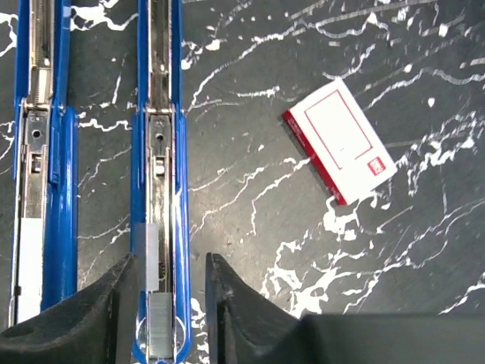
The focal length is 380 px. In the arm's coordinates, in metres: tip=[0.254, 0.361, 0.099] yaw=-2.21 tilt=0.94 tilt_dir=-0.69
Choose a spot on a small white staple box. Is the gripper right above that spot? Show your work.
Small white staple box: at (326, 119)
Where the gripper would land: (167, 255)
Gap right in the picture ≈ 0.095 m
Gap up in the picture ≈ 0.080 m
Picture right, in the arm's axes = (cos(yaw), sin(yaw)) = (cos(-2.21), sin(-2.21)) = (-0.597, -0.803)
Picture up, in the arm's axes = (-sin(yaw), cos(yaw)) = (0.803, -0.597)
Move = gap right × picture right + gap up × picture up = 0.095 × (-0.597, -0.803) + 0.080 × (0.803, -0.597) = (0.008, -0.124) m
New position = tip + move = (0.254, 0.361) + (0.008, -0.124) = (0.262, 0.237) m
Distance to move = √(0.008² + (-0.124)²) = 0.124 m
Lined up (within 0.02 m)? 0.124 ≥ 0.02, so no
